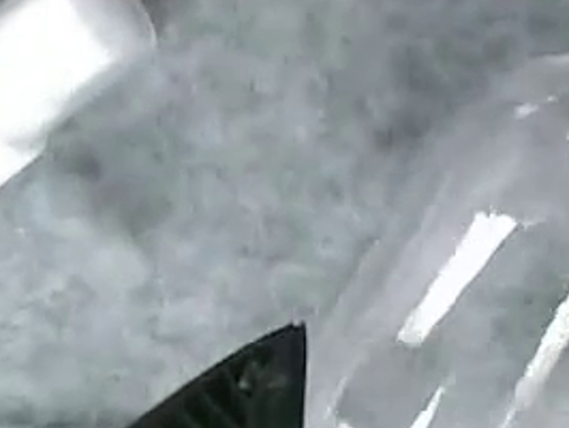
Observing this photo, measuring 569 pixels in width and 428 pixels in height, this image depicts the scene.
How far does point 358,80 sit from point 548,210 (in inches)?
1.42

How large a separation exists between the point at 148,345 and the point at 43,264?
0.022 m

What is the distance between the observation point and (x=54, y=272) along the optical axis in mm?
171

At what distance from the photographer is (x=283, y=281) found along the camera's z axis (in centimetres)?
16.3

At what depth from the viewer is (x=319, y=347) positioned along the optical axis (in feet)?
0.537

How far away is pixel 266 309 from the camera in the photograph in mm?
165

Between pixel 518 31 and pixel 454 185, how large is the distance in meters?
0.026

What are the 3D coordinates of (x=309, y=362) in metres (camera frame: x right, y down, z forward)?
(0.004, 0.025, 0.165)

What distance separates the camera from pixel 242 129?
0.514 feet

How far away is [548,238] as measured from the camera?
0.148m

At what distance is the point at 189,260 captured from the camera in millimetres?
165

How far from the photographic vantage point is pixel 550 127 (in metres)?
0.144

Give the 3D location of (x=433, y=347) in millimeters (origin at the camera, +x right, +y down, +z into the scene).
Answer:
(24, 22, 157)

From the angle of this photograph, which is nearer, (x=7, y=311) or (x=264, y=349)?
(x=264, y=349)

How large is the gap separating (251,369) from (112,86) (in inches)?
2.34

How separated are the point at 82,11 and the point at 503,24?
0.212ft

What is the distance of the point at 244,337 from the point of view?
167mm

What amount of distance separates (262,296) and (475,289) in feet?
0.119

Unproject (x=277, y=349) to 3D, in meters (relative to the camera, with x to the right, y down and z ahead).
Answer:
(-0.001, 0.018, 0.126)
